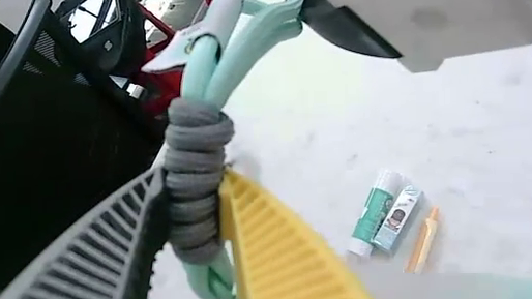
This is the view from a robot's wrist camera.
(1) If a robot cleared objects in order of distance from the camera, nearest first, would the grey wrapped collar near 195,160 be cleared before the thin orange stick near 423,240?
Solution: yes
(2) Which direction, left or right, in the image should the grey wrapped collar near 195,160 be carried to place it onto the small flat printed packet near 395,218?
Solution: right
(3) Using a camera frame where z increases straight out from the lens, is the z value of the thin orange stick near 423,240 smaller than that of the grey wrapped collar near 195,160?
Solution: no
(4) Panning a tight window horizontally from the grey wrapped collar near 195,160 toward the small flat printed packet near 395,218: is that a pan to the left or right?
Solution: right
